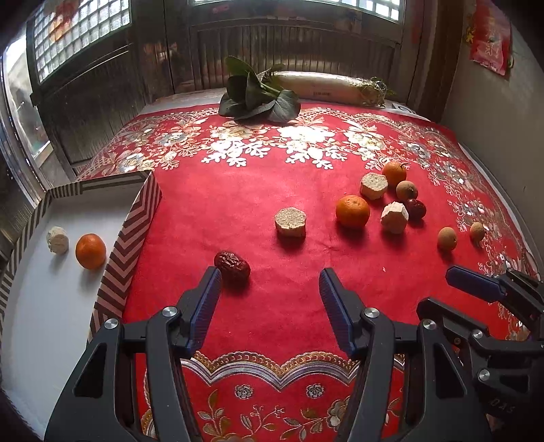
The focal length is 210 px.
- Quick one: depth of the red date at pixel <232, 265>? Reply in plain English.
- That's 14.6 cm.
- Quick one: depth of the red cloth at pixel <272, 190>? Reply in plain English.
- That's 21.8 cm.
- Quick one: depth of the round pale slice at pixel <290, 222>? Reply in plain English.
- That's 17.2 cm.
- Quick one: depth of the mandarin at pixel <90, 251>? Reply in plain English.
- That's 13.8 cm.
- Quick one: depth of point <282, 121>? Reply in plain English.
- That's 31.1 cm.
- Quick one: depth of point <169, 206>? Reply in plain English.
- That's 20.3 cm.
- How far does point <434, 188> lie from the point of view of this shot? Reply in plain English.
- 23.1 cm from the camera.
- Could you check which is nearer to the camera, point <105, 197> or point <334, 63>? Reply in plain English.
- Point <105, 197> is closest.
